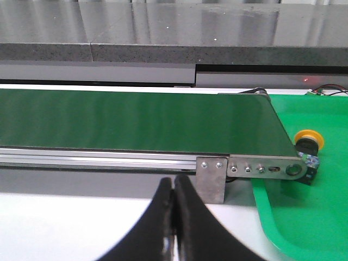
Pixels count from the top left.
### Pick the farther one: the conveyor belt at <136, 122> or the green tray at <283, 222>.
the conveyor belt

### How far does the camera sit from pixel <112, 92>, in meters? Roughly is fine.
0.42m

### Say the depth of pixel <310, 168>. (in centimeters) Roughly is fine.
33cm

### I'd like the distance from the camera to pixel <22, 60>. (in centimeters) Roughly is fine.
58cm

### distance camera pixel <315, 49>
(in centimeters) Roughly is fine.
54cm

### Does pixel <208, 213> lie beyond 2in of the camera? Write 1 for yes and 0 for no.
1

